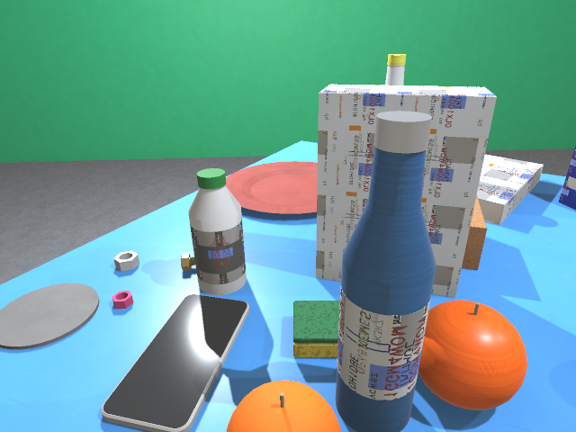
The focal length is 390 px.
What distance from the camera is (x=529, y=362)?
355 millimetres

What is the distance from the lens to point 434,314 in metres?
0.313

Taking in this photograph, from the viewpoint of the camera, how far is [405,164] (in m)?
0.216

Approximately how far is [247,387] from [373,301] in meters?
0.158

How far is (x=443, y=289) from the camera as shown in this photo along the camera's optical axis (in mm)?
439

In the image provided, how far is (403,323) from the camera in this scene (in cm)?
24.6

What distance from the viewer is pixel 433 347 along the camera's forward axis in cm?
29.5

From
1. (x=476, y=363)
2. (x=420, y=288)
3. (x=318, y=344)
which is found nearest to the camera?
(x=420, y=288)

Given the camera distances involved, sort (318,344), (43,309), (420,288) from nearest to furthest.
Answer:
(420,288), (318,344), (43,309)

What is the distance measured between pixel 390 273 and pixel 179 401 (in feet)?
0.669

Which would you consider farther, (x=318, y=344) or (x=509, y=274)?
(x=509, y=274)

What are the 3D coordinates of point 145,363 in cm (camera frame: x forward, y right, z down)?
(35.1, -12.8, 13.2)

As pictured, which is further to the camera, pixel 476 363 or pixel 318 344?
pixel 318 344

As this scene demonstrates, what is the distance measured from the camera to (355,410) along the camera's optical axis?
289mm

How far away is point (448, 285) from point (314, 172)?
423mm

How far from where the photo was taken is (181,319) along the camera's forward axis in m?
0.404

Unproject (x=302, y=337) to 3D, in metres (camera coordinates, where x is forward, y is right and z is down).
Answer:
(0.354, 0.013, 0.110)

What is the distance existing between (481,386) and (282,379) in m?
0.158

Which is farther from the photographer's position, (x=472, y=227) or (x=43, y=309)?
(x=472, y=227)

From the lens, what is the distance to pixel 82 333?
0.399 m

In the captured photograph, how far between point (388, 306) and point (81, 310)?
343 mm

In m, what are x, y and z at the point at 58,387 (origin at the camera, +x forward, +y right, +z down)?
(0.339, -0.198, 0.148)

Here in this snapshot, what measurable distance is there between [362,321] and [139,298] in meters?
0.294
